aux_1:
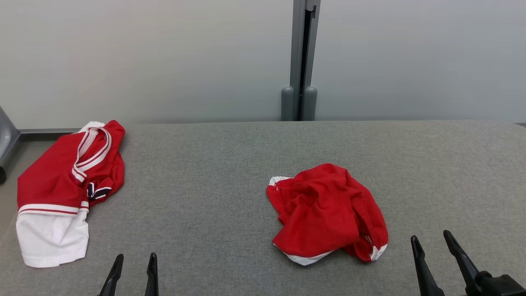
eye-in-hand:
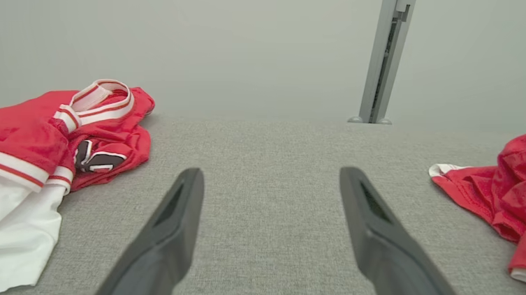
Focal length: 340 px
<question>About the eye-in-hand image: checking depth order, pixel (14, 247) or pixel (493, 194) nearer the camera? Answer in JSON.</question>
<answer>{"estimate": "pixel (14, 247)"}</answer>
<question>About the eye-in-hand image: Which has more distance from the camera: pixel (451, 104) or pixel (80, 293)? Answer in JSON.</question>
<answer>{"estimate": "pixel (451, 104)"}</answer>
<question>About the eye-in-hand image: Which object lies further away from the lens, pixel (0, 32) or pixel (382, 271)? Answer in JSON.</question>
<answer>{"estimate": "pixel (0, 32)"}</answer>
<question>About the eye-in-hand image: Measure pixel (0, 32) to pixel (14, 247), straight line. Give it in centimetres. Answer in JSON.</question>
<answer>{"estimate_cm": 75.3}</answer>
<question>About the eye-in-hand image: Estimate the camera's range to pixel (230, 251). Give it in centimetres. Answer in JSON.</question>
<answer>{"estimate_cm": 25.3}</answer>
